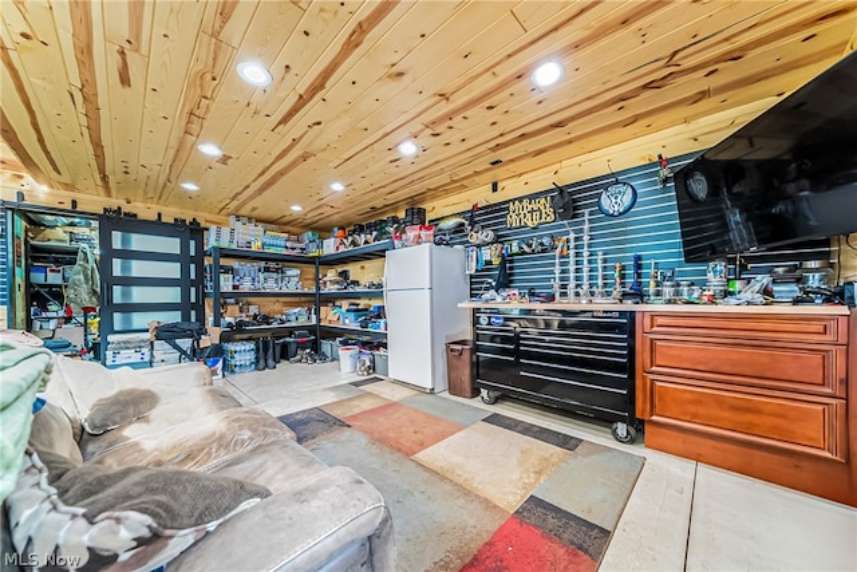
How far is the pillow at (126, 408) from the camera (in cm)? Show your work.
Opposite edges: (83, 427), (157, 393)
Actual size ≈ 37.8 cm
Apparent size = √((157 − 83)² + (427 − 393)²) = 81 px
Focal length ≈ 320 px
Distance = focal length × actual size ÷ apparent size = 320 × 37.8 ÷ 81 = 149.3 cm
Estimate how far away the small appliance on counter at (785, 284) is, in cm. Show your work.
Opposite edges: (785, 266), (785, 302)
Actual size ≈ 22.1 cm
Apparent size = 302 − 266 = 36 px
Distance = focal length × actual size ÷ apparent size = 320 × 22.1 ÷ 36 = 196.4 cm
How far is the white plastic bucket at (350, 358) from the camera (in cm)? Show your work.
Opposite edges: (349, 345), (349, 374)
Actual size ≈ 39.3 cm
Apparent size = 374 − 345 = 29 px
Distance = focal length × actual size ÷ apparent size = 320 × 39.3 ÷ 29 = 433.7 cm
